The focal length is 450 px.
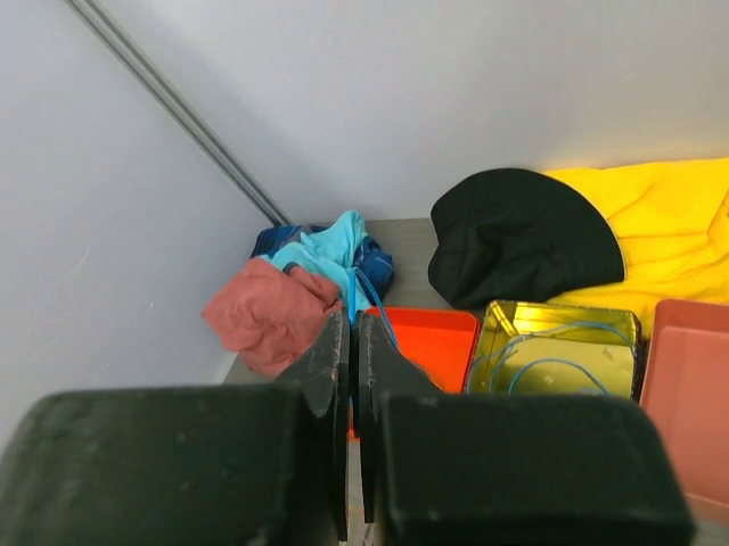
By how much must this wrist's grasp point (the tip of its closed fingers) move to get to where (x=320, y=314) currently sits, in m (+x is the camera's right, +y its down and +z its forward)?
(-0.061, 0.041, 0.477)

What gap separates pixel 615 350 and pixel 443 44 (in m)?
0.408

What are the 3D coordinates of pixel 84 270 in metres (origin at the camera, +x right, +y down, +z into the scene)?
(-0.429, -0.004, 0.673)

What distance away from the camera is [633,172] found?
0.537 metres

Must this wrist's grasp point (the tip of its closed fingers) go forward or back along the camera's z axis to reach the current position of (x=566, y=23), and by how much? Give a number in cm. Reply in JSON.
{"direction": "forward", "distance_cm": 29.9}

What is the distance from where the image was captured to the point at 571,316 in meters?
0.522

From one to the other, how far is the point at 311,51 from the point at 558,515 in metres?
0.649

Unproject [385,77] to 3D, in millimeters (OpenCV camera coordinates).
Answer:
(25, -256, 585)

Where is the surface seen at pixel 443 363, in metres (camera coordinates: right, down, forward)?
(0.106, 0.125, 0.615)

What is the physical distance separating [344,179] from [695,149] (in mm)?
510

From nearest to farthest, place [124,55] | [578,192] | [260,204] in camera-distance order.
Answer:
1. [578,192]
2. [124,55]
3. [260,204]

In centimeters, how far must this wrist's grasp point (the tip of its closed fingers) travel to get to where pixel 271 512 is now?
11.5

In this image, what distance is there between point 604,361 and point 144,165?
2.433ft

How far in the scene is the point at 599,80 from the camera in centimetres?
48.4

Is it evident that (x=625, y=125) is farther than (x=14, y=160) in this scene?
No

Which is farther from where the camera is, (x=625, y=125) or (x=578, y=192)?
(x=578, y=192)

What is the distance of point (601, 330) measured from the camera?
1.680 feet

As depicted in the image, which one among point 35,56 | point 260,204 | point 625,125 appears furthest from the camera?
point 260,204

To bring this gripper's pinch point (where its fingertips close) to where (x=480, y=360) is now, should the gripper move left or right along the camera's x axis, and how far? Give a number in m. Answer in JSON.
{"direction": "right", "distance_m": 0.141}

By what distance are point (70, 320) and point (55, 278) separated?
0.066m

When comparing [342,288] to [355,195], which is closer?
[342,288]

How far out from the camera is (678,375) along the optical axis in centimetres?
47.2

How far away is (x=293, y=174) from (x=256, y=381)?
0.385 meters

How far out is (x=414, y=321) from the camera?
0.655 m

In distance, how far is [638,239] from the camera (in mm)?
527

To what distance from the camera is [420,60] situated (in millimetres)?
545

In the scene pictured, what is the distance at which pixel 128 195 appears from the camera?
0.722 m
